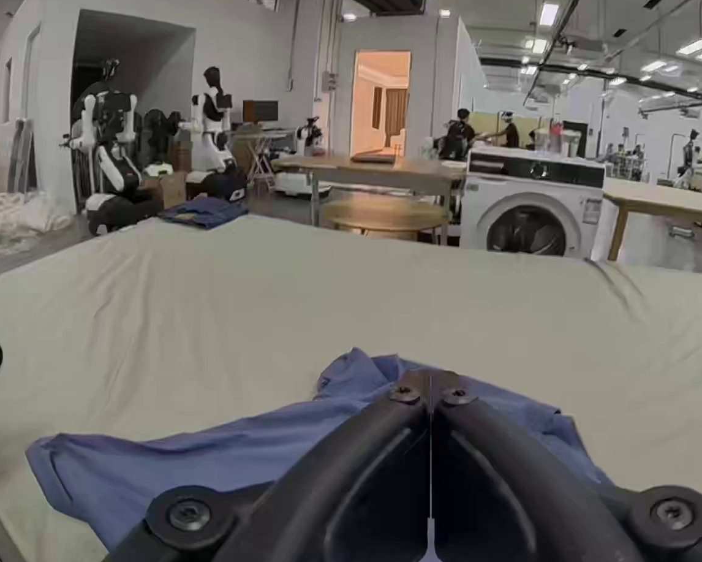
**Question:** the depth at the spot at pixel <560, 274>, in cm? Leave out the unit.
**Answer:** 79.8

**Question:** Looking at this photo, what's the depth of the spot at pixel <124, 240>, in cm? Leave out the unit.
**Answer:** 97.3

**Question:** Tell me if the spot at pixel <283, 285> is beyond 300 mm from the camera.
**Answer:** yep

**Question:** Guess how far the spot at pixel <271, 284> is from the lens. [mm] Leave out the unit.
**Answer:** 779

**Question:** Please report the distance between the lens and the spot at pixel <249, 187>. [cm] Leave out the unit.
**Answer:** 466.9

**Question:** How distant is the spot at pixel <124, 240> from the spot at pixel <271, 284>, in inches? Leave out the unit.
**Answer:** 23.1

